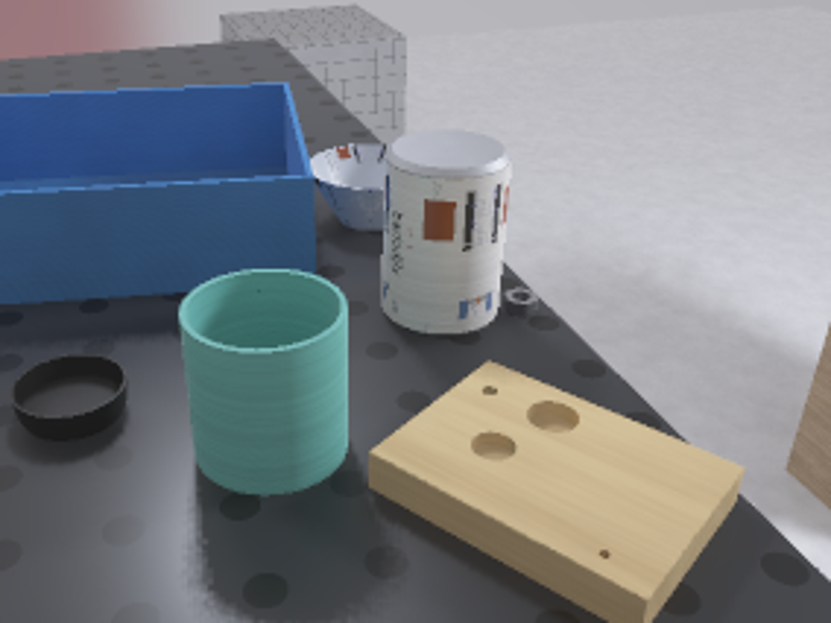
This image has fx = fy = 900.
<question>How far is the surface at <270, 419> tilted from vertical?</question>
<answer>0°</answer>
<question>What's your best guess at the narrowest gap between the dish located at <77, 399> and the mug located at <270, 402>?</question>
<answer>4.4cm</answer>
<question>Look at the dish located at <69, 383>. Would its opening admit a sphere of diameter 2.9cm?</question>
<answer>Yes</answer>
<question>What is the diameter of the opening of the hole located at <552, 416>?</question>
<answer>2.6cm</answer>
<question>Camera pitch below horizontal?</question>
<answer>30°</answer>
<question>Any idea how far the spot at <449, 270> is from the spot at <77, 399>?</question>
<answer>22.2cm</answer>
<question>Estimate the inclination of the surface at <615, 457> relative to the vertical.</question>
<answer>90°</answer>
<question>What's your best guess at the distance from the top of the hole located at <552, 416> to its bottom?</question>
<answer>0.9cm</answer>
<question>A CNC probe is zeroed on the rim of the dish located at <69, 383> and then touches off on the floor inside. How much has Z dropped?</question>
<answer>1.3cm</answer>
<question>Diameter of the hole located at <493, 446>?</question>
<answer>2.1cm</answer>
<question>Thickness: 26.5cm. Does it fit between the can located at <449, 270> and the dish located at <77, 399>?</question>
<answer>No</answer>
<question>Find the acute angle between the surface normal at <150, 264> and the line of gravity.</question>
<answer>90°</answer>
